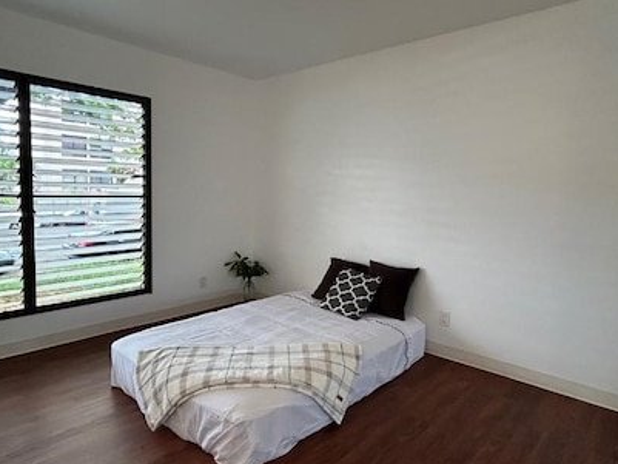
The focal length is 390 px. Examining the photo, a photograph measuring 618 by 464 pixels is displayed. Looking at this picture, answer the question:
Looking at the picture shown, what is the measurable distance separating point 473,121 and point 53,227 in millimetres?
3577

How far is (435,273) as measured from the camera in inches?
132

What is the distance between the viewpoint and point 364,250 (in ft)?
12.6

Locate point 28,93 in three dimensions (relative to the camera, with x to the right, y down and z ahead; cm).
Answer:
(-221, -110, 312)

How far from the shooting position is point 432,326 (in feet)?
11.1

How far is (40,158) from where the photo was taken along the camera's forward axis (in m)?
3.25

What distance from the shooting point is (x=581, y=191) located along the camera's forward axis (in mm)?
2589

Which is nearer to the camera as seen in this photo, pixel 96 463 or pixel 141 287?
pixel 96 463

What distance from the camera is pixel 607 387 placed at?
2.57 m

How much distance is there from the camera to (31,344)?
129 inches

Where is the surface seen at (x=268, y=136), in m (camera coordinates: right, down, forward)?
(-0.47, -1.15, 4.67)

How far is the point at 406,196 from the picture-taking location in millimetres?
3486

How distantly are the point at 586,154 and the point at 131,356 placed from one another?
3.23 meters

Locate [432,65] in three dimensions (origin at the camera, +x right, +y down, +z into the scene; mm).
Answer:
(1039, -1400, 3234)

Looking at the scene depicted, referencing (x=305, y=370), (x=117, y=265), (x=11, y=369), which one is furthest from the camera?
(x=117, y=265)

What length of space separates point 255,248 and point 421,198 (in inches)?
91.0

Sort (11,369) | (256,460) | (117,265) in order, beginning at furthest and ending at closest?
(117,265) → (11,369) → (256,460)

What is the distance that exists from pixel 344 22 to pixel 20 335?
3.57 m

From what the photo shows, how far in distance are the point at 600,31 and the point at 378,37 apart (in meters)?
1.57

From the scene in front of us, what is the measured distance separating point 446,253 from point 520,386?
1.10 m

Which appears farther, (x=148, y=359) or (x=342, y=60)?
(x=342, y=60)

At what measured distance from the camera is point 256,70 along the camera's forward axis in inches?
169

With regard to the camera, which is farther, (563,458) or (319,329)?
(319,329)
